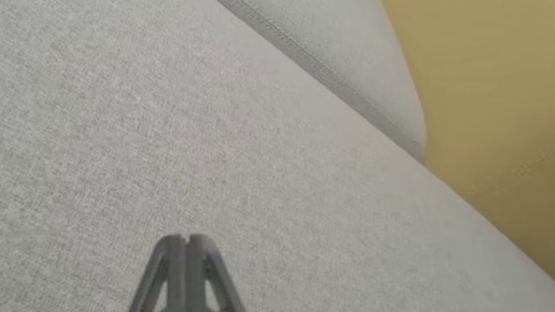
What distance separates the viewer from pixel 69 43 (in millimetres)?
235

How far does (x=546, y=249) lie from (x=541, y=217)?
76 mm

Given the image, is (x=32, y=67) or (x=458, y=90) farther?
(x=458, y=90)

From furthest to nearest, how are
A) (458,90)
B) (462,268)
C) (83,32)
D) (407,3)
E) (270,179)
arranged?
(407,3)
(458,90)
(462,268)
(270,179)
(83,32)

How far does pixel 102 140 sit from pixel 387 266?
0.203 metres

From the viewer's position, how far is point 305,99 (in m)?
0.412

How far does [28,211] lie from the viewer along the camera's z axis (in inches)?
6.48

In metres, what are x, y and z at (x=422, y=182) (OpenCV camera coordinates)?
(0.132, 0.026, 0.484)

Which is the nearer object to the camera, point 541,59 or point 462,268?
point 462,268

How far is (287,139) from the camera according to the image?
0.336m

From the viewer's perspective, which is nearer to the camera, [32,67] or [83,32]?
[32,67]

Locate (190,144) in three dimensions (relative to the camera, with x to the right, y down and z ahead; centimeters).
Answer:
(-4.5, -0.7, 25.4)

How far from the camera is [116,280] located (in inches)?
6.90

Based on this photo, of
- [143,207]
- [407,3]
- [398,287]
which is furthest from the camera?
[407,3]

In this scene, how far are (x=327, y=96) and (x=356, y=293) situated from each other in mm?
220

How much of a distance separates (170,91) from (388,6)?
1.009m

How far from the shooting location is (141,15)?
0.302 metres

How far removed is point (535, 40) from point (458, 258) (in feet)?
1.734

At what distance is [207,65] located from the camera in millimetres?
319

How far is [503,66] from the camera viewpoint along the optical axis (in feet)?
2.752

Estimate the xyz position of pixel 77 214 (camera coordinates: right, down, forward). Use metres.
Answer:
(-0.077, 0.022, 0.179)

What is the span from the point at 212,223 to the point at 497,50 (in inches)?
30.14

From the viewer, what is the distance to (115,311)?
16.8cm
